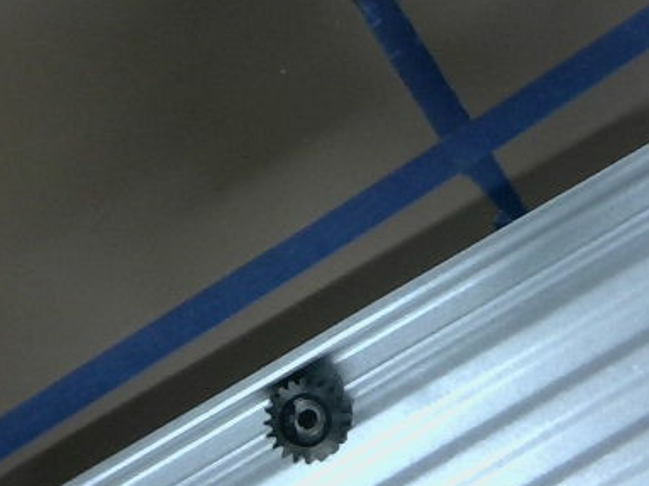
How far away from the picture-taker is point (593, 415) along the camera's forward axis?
206mm

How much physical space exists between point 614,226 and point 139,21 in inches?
5.42

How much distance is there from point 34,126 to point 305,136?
7.2 centimetres

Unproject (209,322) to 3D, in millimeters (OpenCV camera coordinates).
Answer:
(-31, 21, 214)

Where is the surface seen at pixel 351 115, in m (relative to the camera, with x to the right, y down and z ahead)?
(0.007, -0.034, 0.210)

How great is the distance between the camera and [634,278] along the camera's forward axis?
205 mm

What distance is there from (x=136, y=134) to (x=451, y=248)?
0.294ft

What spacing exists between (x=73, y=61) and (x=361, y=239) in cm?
9.0

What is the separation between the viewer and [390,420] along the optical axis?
0.21 metres

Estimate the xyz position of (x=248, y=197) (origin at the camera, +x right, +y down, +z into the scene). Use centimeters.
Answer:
(-2.0, -1.2, 21.2)

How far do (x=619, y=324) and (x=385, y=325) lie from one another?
0.06m

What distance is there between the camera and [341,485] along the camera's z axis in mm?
210

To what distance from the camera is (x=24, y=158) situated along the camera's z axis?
0.707 feet

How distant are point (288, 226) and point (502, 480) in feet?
0.29

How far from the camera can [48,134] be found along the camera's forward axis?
0.21 meters

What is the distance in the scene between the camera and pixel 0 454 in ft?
0.71

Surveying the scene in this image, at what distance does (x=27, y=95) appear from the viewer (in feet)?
0.71

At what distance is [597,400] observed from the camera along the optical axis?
0.677ft
